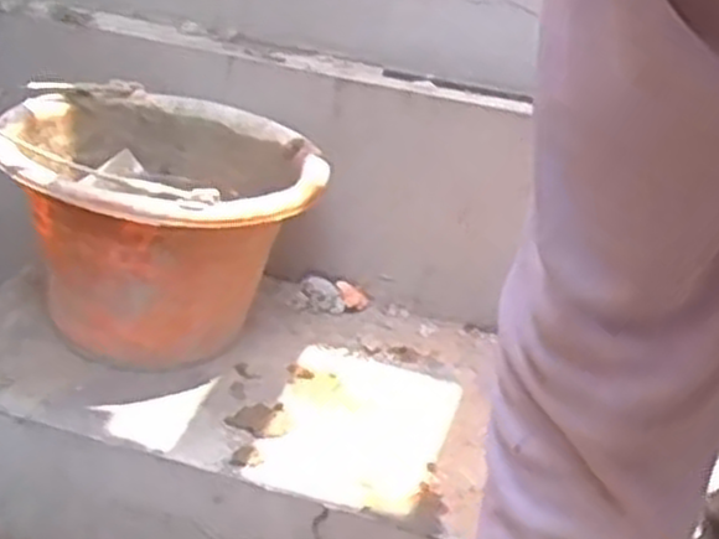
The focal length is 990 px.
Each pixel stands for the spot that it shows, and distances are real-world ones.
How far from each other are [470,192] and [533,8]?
16.5 cm

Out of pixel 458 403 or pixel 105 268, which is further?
pixel 458 403

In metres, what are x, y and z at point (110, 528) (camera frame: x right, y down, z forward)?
(-0.175, 0.183, 0.682)

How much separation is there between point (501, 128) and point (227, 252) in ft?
0.917

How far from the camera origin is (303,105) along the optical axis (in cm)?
83.3

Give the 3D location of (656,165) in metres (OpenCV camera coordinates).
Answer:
(0.082, -0.029, 0.282)

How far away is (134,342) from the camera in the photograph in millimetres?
714

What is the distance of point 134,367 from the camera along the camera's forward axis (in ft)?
2.427

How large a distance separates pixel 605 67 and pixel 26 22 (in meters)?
0.697

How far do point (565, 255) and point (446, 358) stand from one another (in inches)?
21.08

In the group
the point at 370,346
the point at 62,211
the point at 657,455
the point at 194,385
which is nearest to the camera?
the point at 657,455

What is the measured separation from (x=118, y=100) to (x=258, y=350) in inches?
9.41

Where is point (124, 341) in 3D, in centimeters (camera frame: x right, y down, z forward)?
(-17.3, 5.3, 71.6)

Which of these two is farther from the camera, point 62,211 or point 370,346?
point 370,346

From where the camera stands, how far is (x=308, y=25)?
87.7cm

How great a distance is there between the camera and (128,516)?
0.675 meters

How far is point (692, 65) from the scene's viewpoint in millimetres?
270

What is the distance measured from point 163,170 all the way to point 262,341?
0.174 meters

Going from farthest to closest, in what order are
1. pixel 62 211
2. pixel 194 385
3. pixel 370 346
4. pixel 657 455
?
1. pixel 370 346
2. pixel 194 385
3. pixel 62 211
4. pixel 657 455

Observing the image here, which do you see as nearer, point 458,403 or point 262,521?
point 262,521

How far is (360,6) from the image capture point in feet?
2.909

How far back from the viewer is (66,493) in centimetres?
67.6

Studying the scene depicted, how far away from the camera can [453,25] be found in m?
0.862
